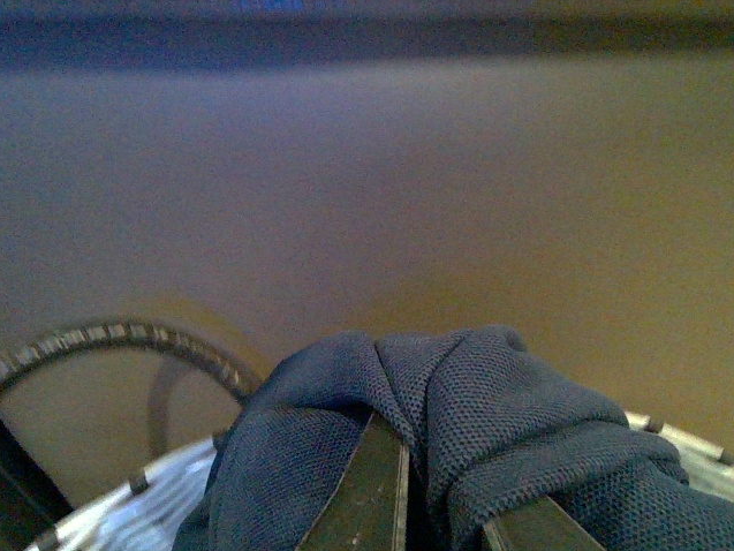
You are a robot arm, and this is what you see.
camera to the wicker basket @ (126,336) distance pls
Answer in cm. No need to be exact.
25 cm.
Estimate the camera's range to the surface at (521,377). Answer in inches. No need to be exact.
4 in.
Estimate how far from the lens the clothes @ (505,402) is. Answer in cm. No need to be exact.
8 cm.
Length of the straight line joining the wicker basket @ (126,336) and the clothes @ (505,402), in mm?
236 mm.
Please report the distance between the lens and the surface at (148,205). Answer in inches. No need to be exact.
8 in.
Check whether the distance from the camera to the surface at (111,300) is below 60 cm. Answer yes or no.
Yes.
